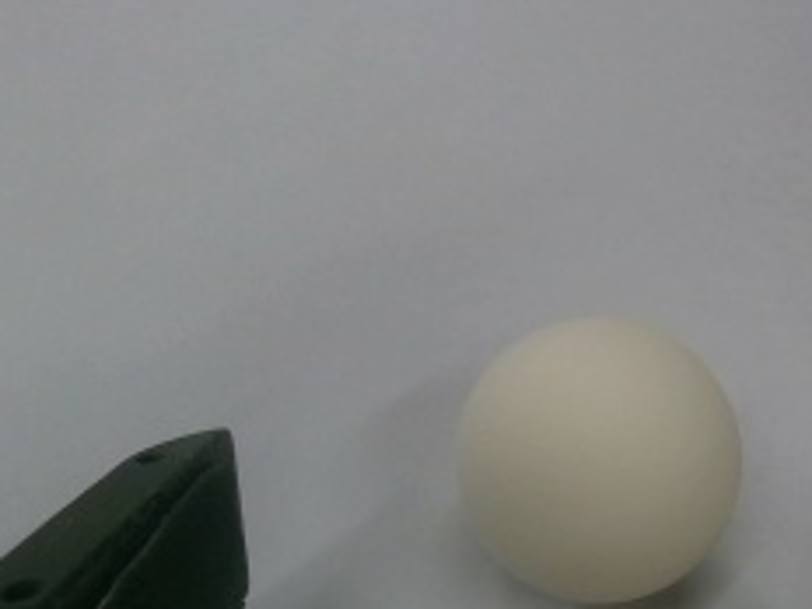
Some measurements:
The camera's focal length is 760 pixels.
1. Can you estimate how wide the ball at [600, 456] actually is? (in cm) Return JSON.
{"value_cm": 3.5}
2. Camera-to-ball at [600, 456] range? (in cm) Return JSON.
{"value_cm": 8.9}
